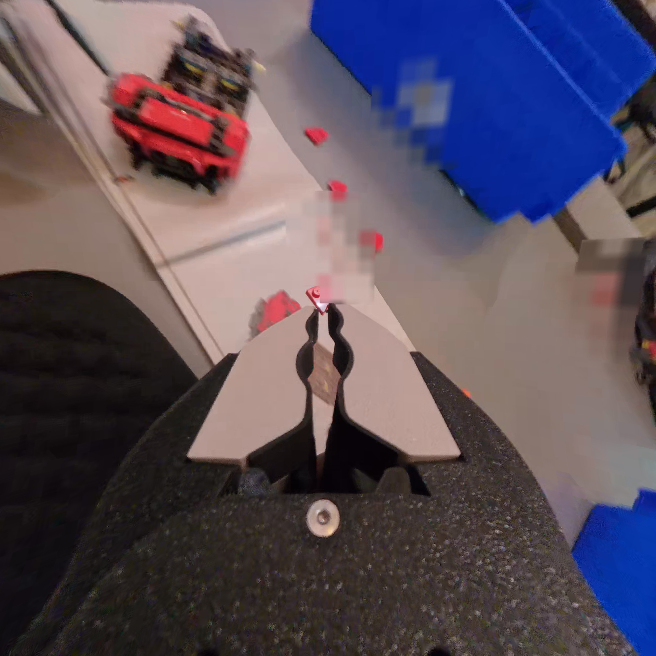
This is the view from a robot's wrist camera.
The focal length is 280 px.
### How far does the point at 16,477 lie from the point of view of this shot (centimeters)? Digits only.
10.5

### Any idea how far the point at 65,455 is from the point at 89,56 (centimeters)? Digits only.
18.0

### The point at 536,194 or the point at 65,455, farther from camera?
point at 536,194

